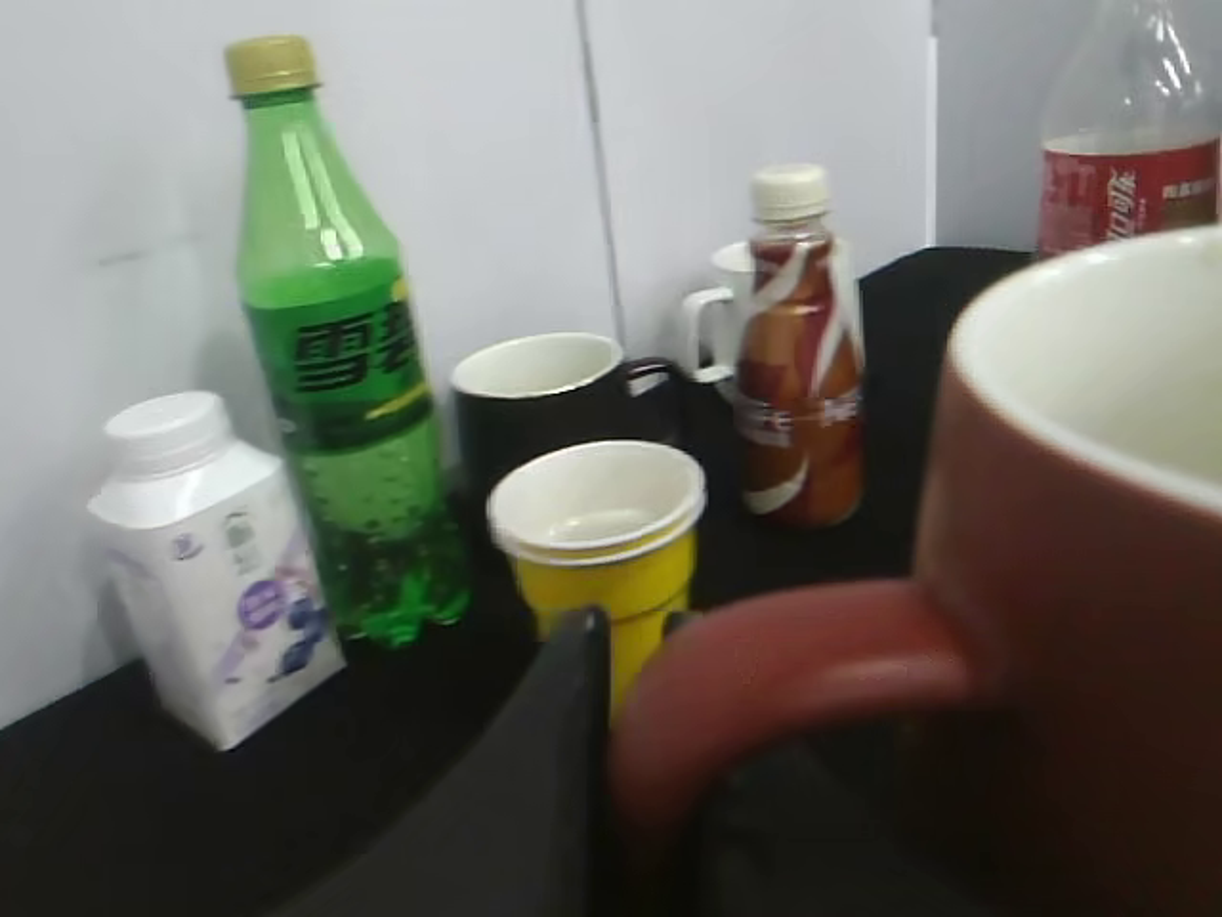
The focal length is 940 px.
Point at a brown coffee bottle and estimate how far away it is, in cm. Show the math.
Location: (797, 363)
Endpoints: (798, 165), (798, 524)
Apparent size = 524 - 165 = 359 px
Actual size ≈ 16.1 cm
Depth = focal length × actual size / apparent size = 940 × 16.1 / 359 = 42.2 cm
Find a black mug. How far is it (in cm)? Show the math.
Location: (545, 400)
Endpoints: (459, 440), (623, 373)
Apparent size = √((623 - 459)² + (440 - 373)²) = 177 px
Actual size ≈ 8.1 cm
Depth = focal length × actual size / apparent size = 940 × 8.1 / 177 = 43.0 cm
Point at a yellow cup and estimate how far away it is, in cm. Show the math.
Location: (596, 545)
Endpoints: (530, 609), (695, 533)
Apparent size = √((695 - 530)² + (609 - 533)²) = 182 px
Actual size ≈ 6.0 cm
Depth = focal length × actual size / apparent size = 940 × 6.0 / 182 = 31.0 cm
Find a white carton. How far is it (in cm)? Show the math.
Location: (210, 564)
Endpoints: (152, 399), (262, 727)
Apparent size = √((262 - 152)² + (727 - 399)²) = 346 px
Actual size ≈ 12.6 cm
Depth = focal length × actual size / apparent size = 940 × 12.6 / 346 = 34.2 cm
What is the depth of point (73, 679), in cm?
38.5
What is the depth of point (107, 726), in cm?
36.0
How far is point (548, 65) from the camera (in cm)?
51.8
